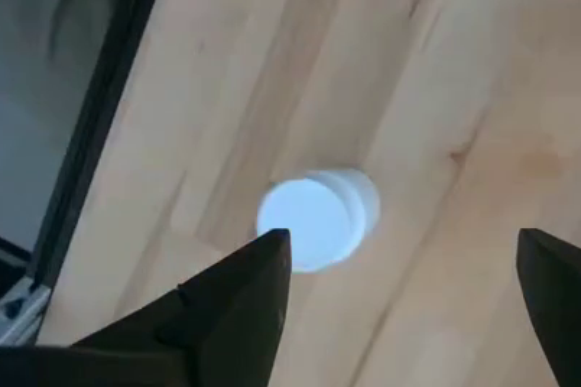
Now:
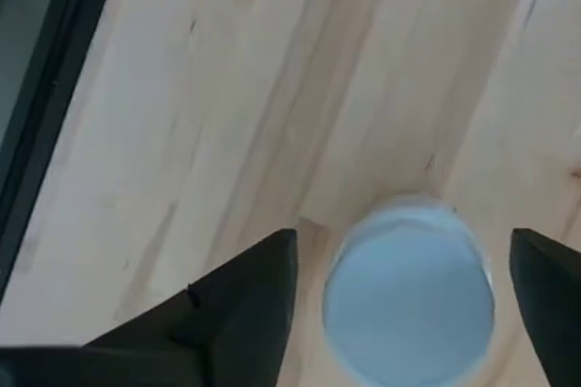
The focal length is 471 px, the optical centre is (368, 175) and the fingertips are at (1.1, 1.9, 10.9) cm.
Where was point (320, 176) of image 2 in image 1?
[283, 153]
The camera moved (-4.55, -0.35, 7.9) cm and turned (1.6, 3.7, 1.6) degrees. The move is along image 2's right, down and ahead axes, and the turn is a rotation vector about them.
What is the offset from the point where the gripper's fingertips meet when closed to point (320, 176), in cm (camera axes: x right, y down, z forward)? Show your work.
In image 1: (283, 153)
Lens distortion: small
With the camera's turn undone = (283, 153) rotated by (-1.6, -3.7, -1.6) degrees = (251, 169)
Shift in x = 251 - 320 = -69 px
Pixels from centre = 251 - 368 = -117 px
Depth = (focal length * move right - pixels from centre * move ahead) / shift = (471 * (-4.55) - (-117) * 7.9) / (-69) = (-2143.05 - (-924.3)) / (-69) = -1218.75 / (-69) = 17.7 cm
Right of the camera = (x - centre x) * depth / focal length = (320 - 368) * 17.7 / 471 = -1.8 cm
Down from the camera = (y - centre y) * depth / focal length = (176 - 175) * 17.7 / 471 = 0.0 cm
Offset = (right, down, depth) - fingertips = (-1.8, 0.0, 17.7) - (1.1, 1.9, 10.9) = (-2.9, -1.9, 6.8) cm
If I closed now, would that point be between the fingertips? no
